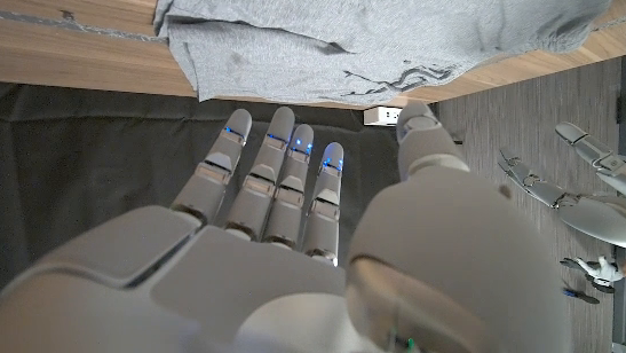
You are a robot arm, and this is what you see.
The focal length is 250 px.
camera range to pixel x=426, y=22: 32 centimetres.
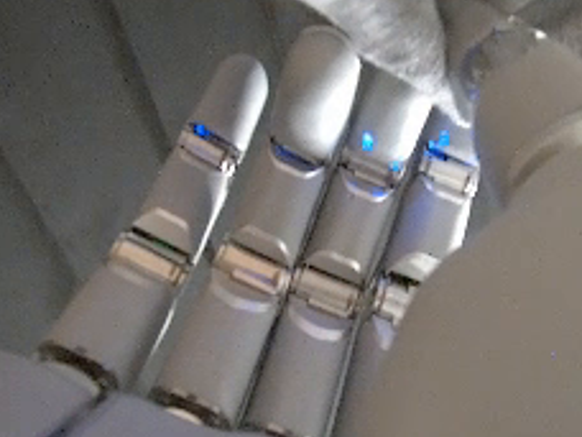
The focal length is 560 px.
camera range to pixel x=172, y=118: 39 centimetres.
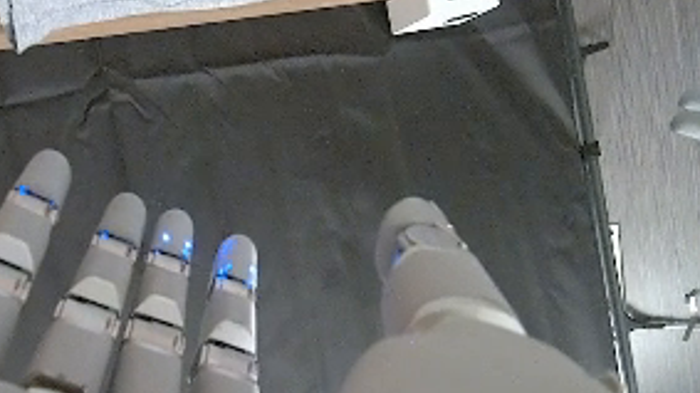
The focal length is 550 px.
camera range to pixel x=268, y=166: 69 centimetres.
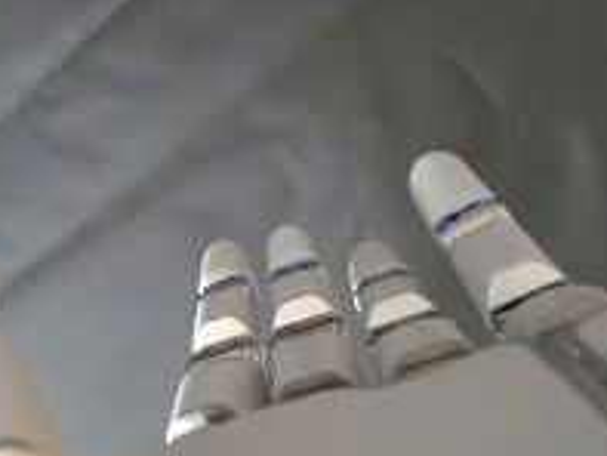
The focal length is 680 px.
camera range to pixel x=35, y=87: 42 centimetres.
